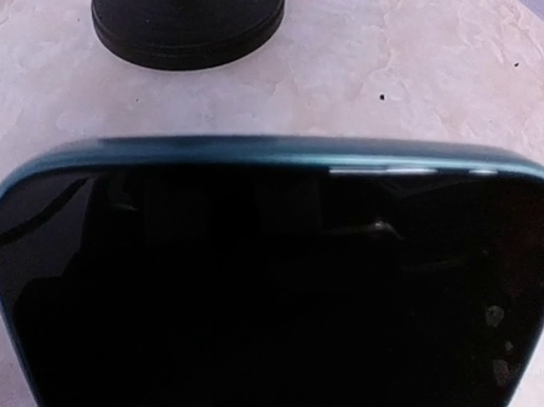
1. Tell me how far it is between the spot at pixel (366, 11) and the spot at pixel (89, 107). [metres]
Roughly 0.172 metres in a straight line.
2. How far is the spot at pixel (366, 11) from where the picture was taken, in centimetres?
Roughly 24.6 centimetres from the viewpoint.
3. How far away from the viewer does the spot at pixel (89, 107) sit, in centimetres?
Depth: 19.8 centimetres.
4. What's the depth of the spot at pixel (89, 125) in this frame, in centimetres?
Roughly 19.4 centimetres from the viewpoint.
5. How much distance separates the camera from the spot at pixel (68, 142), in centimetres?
Looks like 19.0 centimetres.
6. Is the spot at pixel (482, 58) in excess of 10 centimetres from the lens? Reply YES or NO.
YES
